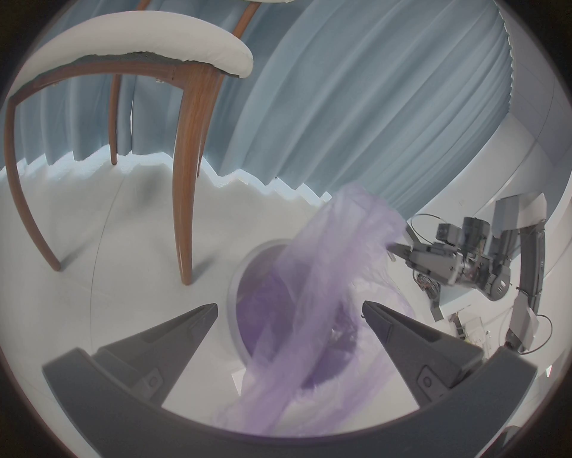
Input: what is distance of the spot at pixel x=411, y=277 to the camera
Output: 1149mm
Input: distance camera the spot at pixel x=423, y=292
Output: 1154mm
Input: I need to know which is nearer the camera, the spot at pixel x=228, y=135 or the spot at pixel x=408, y=198.
Output: the spot at pixel x=228, y=135
Input: am i right that the spot at pixel x=270, y=229 is further from camera than the spot at pixel x=216, y=283
(Y/N)
Output: Y
Input: Quick one: depth of the spot at pixel x=165, y=145?
Output: 462mm
Input: Estimate the real-world distance between the spot at pixel x=408, y=198 and the spot at pixel x=423, y=292.
Output: 1046mm
